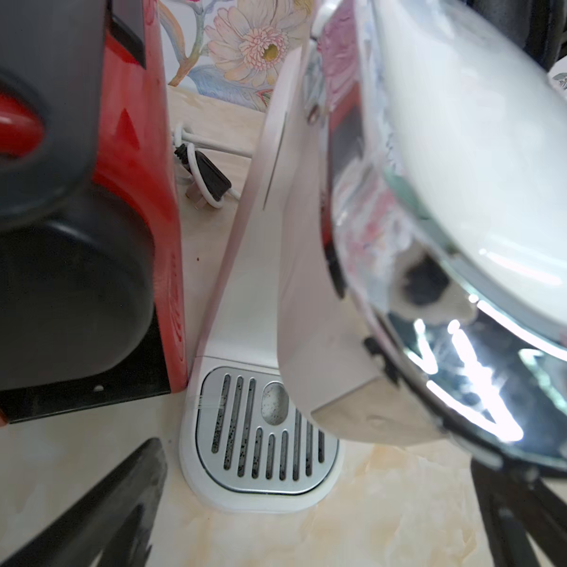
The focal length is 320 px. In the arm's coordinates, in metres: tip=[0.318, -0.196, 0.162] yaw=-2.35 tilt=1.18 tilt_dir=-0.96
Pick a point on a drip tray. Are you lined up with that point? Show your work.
Drip tray: at (259, 432)
Where the gripper would land if lowered vertically: (232, 500)
Error right in the picture ≈ 0.012 m
Error up in the picture ≈ 0.037 m
Picture right, in the arm's axes = (cos(yaw), sin(yaw)) = (cos(-2.35), sin(-2.35)) = (-0.703, -0.711)
Picture up, in the arm's axes = (-sin(yaw), cos(yaw)) = (0.711, -0.703)
Move = error right · picture right + error up · picture up = 0.012 · (-0.703, -0.711) + 0.037 · (0.711, -0.703) = (0.018, -0.035) m
Goal = tip + move = (0.318, -0.196) + (0.018, -0.035) = (0.336, -0.231) m
Length of the move = √(0.018² + (-0.035)²) = 0.039 m
Lined up (within 0.02 m)? 0.039 ≥ 0.02, so no
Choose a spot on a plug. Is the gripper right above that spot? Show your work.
Plug: at (210, 181)
Where the gripper would land if lowered vertically: (232, 500)
Error right in the picture ≈ -0.065 m
Error up in the picture ≈ 0.248 m
Picture right, in the arm's axes = (cos(yaw), sin(yaw)) = (cos(-2.35), sin(-2.35)) = (-0.703, -0.711)
Picture up, in the arm's axes = (-sin(yaw), cos(yaw)) = (0.711, -0.703)
Move = error right · picture right + error up · picture up = -0.065 · (-0.703, -0.711) + 0.248 · (0.711, -0.703) = (0.222, -0.128) m
Goal = tip + move = (0.318, -0.196) + (0.222, -0.128) = (0.540, -0.324) m
Length of the move = √(0.222² + (-0.128)²) = 0.256 m
Lined up (within 0.02 m)? 0.256 ≥ 0.02, so no
